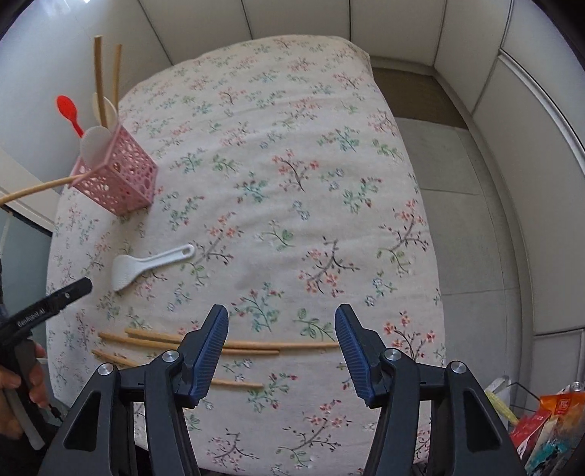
Q1. whats closer to the camera the spot at pixel [322, 374] or the spot at pixel [208, 255]
A1. the spot at pixel [322, 374]

Q2. In the actual world, the spot at pixel [328, 359] is how far from the spot at pixel [335, 432]?
A2. about 7.6 centimeters

Q3. How far is the spot at pixel [239, 256] beyond the spot at pixel [328, 359] as seen from the camera?
A3. about 4.4 centimeters

